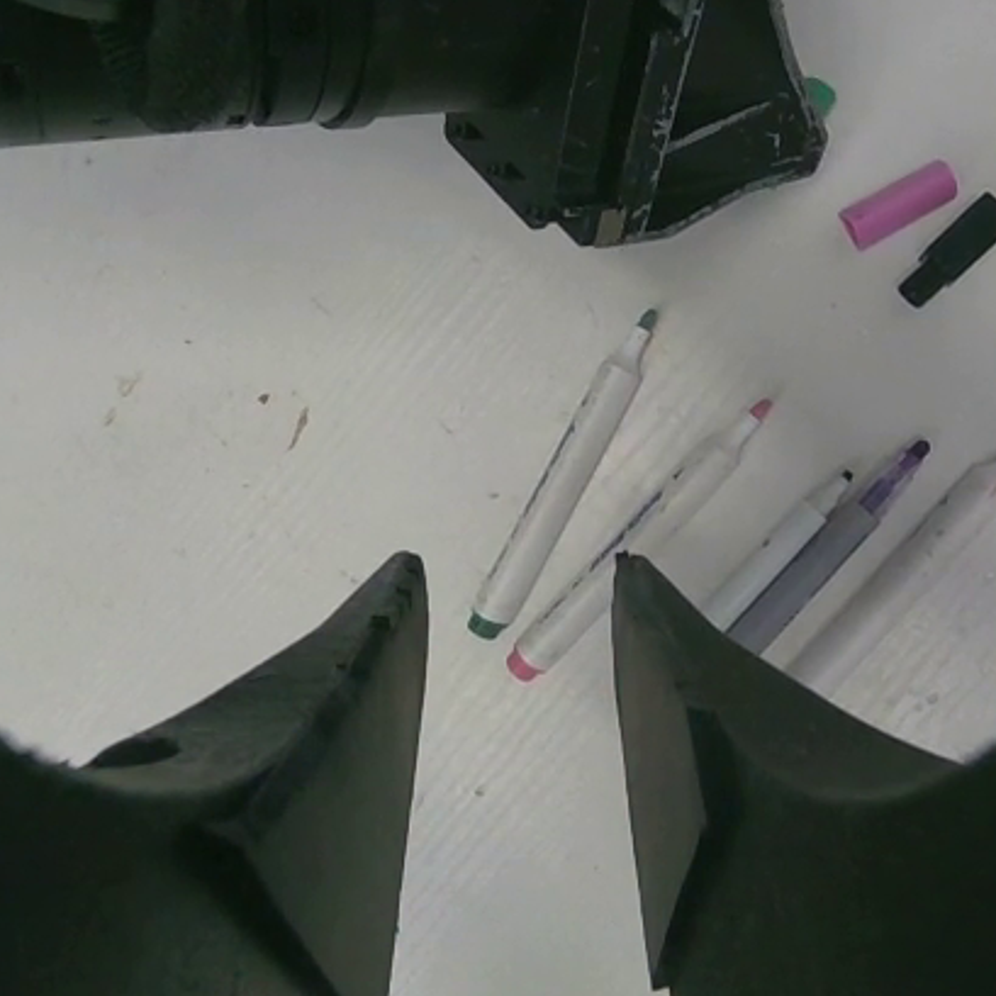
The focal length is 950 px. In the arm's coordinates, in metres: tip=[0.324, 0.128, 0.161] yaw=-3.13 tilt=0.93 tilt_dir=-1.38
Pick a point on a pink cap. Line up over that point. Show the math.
Pink cap: at (911, 198)
Where the gripper would land: (635, 531)
Offset right in the image ≈ 0.078 m
Offset up in the image ≈ 0.094 m
Image right, in the arm's axes = (cos(yaw), sin(yaw)) = (cos(-3.13), sin(-3.13)) = (-1.000, -0.012)
Image up, in the arm's axes = (-sin(yaw), cos(yaw)) = (0.012, -1.000)
Move = offset right · image right + offset up · image up = 0.078 · (-1.000, -0.012) + 0.094 · (0.012, -1.000) = (-0.077, -0.095) m
New position = tip + move = (0.324, 0.128) + (-0.077, -0.095) = (0.247, 0.033) m
Length of the move = √((-0.077)² + (-0.095)²) = 0.122 m
Already lined up (within 0.02 m)? 0.122 ≥ 0.02, so no
